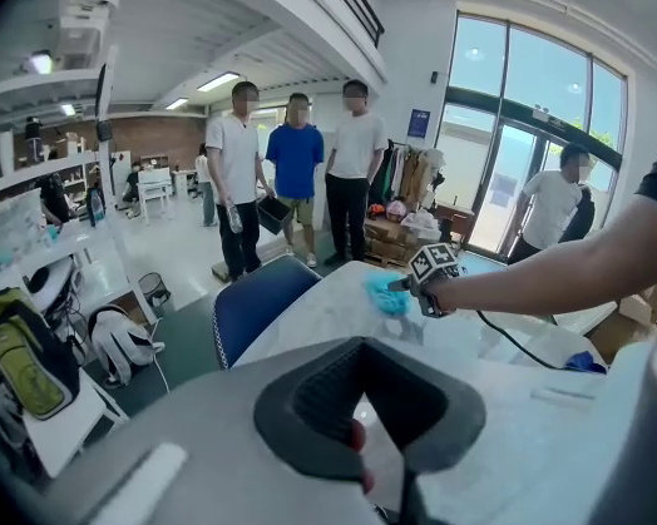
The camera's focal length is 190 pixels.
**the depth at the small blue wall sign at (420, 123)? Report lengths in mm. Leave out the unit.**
2196

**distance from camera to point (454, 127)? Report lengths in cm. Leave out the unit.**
213.4

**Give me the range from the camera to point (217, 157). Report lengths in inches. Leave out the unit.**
41.0

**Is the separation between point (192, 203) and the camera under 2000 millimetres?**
Nope.

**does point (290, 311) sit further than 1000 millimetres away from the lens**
Nope.

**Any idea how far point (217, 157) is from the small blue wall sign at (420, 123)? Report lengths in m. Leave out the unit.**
2.777

